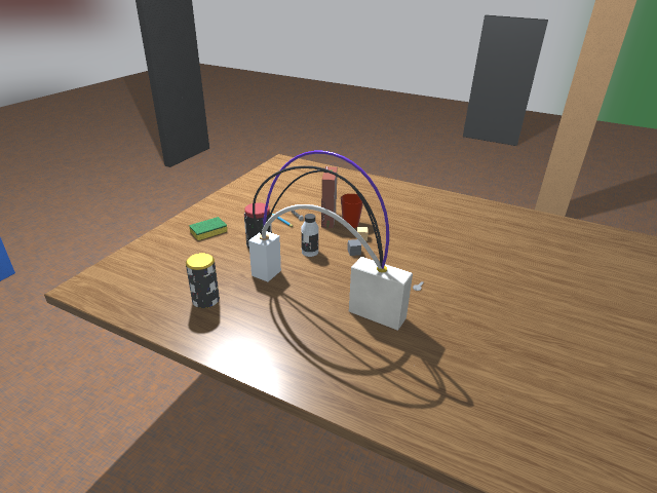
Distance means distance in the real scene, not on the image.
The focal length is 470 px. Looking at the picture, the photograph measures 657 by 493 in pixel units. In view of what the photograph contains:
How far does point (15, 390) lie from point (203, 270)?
1.195 m

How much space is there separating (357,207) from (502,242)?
17.78 inches

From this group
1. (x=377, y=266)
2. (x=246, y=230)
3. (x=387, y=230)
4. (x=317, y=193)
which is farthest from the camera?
(x=317, y=193)

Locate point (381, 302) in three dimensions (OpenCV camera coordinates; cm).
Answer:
(12.0, 12.7, 106.5)

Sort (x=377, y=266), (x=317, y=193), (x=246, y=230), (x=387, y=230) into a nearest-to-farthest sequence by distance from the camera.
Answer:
1. (x=387, y=230)
2. (x=377, y=266)
3. (x=246, y=230)
4. (x=317, y=193)

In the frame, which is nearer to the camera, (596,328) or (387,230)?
(387,230)

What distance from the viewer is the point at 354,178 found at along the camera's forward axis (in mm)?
1797

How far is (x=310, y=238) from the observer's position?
51.20 inches

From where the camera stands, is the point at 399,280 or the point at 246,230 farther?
the point at 246,230

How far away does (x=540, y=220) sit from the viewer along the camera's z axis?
5.067 ft

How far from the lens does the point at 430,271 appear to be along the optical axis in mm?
1283

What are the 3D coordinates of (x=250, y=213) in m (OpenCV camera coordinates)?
(-0.213, -0.092, 1.283)

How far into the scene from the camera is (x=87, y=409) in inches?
65.74

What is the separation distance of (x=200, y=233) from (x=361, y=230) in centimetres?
47.9

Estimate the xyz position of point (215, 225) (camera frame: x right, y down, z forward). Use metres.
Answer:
(-0.345, -0.064, 1.421)

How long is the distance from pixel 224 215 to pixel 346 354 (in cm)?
72.3

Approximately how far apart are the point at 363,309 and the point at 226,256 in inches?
17.76

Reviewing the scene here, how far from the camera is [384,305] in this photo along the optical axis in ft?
3.491

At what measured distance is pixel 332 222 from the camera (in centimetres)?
145.9

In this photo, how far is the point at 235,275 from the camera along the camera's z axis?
1247 millimetres

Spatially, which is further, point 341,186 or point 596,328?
point 341,186

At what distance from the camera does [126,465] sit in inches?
58.75

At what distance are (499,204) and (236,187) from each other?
93.8 centimetres
